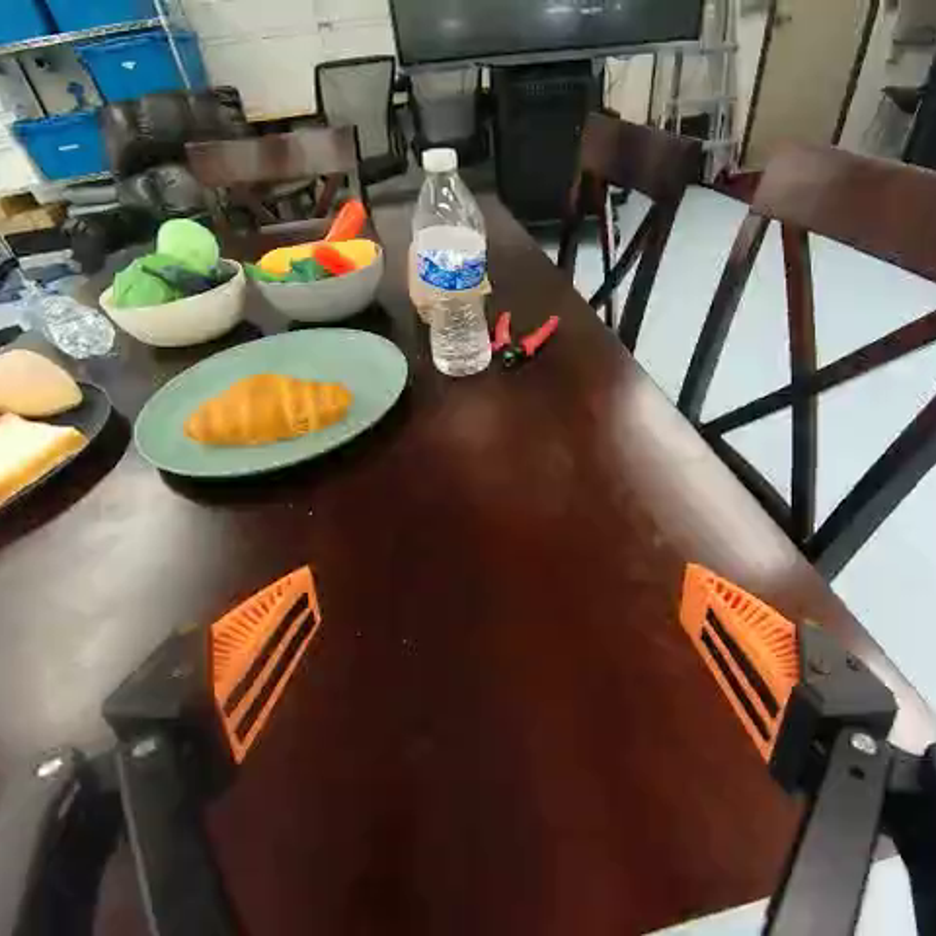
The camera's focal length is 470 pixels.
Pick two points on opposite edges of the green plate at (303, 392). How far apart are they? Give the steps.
Actual size ≈ 24.8 cm
Endpoints: (138, 448), (406, 359)
Size in the image = √((406 − 138)² + (448 − 359)²) = 282 px
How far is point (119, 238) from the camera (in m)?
2.135
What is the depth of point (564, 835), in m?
0.196
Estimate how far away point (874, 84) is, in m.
3.562
